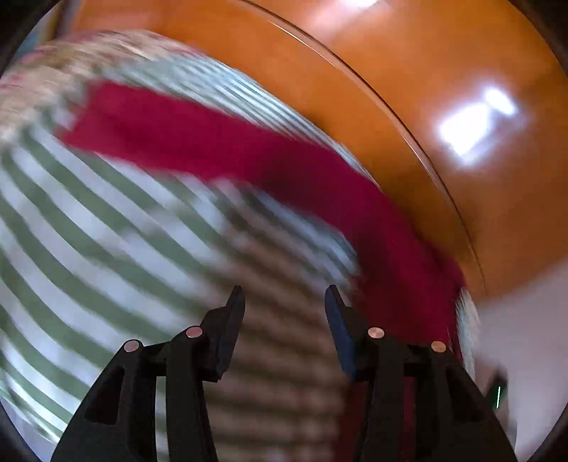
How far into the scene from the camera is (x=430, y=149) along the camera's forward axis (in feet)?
1.383

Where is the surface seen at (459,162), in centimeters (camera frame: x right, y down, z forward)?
(46.2, -19.9, 41.1)

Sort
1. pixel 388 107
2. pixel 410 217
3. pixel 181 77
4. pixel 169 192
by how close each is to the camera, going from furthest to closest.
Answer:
pixel 410 217, pixel 388 107, pixel 181 77, pixel 169 192

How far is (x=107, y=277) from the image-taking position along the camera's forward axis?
10.3 cm

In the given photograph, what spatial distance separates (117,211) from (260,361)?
0.157 m

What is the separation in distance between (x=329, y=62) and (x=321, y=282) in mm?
443

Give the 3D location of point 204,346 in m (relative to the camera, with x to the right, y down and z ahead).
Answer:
(-0.030, 0.041, 0.072)

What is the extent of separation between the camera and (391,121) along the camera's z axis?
16.12 inches

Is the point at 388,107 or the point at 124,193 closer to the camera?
the point at 124,193

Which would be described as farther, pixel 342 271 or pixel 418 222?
pixel 418 222

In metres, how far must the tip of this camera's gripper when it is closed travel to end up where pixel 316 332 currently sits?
0.096

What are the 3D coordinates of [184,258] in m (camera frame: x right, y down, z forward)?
(-0.073, 0.015, 0.148)

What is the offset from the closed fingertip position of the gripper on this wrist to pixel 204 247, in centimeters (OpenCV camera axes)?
(-6.2, -2.8, 3.5)

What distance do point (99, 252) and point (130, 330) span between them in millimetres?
55

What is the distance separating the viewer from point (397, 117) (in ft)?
1.303

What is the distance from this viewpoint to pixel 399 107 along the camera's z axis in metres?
0.377

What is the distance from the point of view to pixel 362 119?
1.414 ft

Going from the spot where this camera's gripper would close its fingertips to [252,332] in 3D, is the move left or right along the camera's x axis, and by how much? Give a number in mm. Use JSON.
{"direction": "left", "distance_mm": 24}

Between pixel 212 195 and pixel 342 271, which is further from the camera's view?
pixel 342 271

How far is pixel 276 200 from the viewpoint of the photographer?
24.9 cm

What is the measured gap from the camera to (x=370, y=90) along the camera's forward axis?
0.370m

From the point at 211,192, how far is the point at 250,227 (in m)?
0.050

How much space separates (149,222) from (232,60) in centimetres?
47.0

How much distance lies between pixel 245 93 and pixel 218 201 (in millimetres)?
275

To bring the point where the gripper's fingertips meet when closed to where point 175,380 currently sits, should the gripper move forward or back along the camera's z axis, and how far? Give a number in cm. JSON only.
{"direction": "back", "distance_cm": 8.0}

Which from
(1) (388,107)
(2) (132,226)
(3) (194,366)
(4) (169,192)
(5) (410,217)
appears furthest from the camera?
(5) (410,217)

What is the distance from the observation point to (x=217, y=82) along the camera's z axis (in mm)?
292
